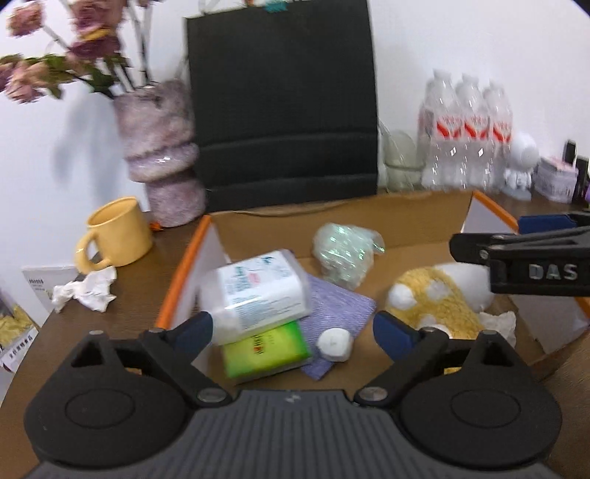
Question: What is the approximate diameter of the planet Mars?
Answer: Approximately 6,800 kilometres.

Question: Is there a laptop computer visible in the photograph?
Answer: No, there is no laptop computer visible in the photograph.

Question: What's the actual width across the small white capped bottle at column 335, row 345?
Answer: about 1.2 inches

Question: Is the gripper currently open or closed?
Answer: The gripper is open.

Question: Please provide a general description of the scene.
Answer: An open cardboard box containing assorted items, including a green package, a purple cloth and a yellow and white soft object, rests on a brown surface. Behind and beside it are a yellow mug, a vase of flowers, a large black panel-like object and several clear bottles. Parts of a black gripper are visible in the foreground.

